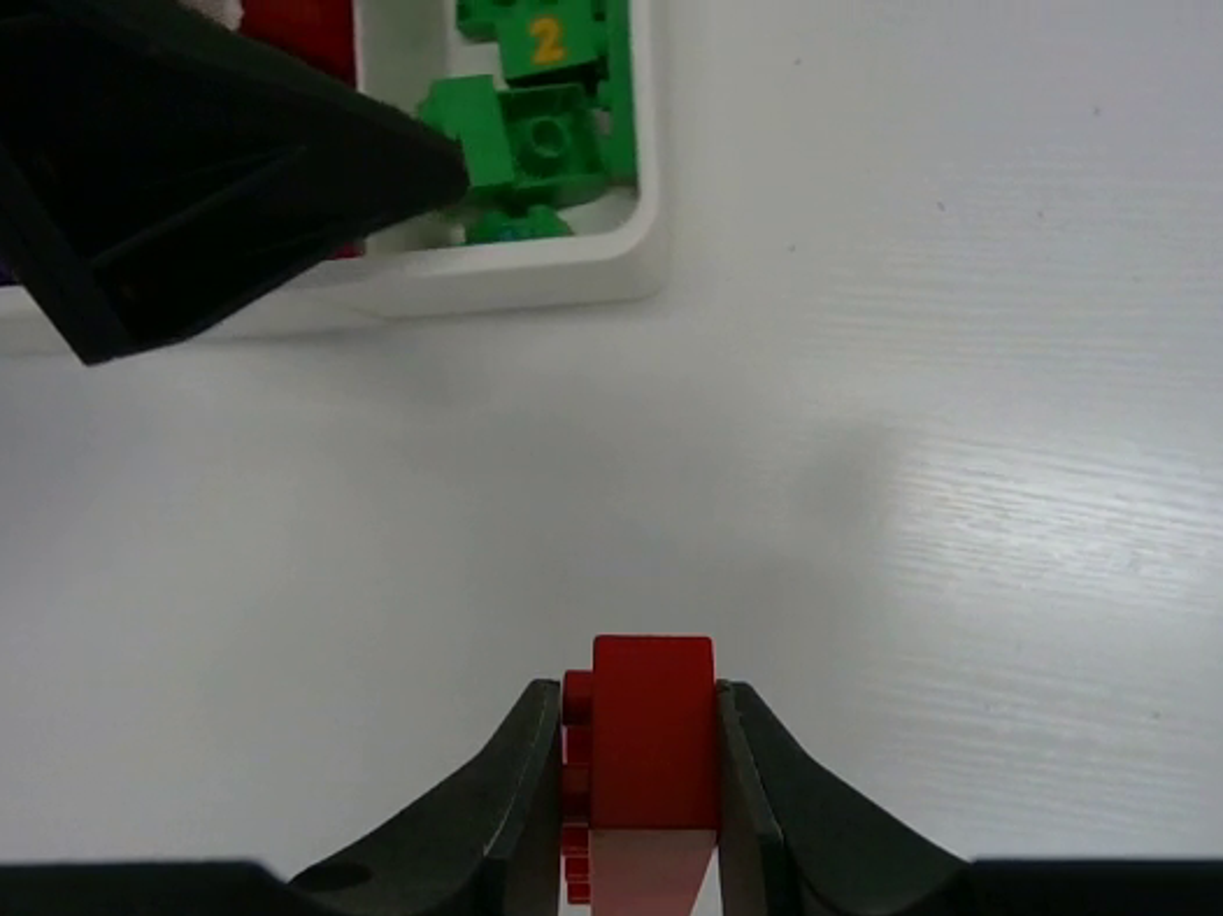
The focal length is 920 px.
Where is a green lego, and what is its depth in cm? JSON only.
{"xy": [545, 36], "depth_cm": 28.0}
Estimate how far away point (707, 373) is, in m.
0.32
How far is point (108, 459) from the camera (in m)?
0.36
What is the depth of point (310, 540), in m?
0.35
